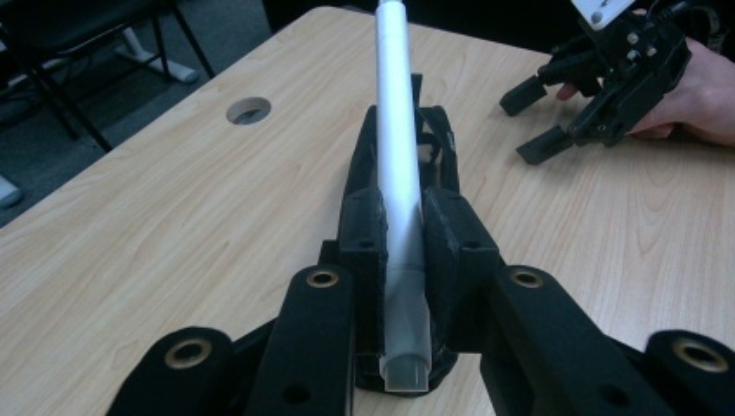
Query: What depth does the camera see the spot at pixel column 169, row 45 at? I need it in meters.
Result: 1.731 m
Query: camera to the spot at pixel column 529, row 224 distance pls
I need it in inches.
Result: 11.7 in
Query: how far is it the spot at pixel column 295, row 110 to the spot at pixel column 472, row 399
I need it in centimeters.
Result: 32.2 cm
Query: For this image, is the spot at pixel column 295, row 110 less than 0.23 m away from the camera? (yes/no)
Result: no
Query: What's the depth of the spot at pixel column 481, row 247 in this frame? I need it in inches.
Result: 3.0 in
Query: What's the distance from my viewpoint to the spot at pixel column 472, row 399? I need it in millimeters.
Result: 223 mm
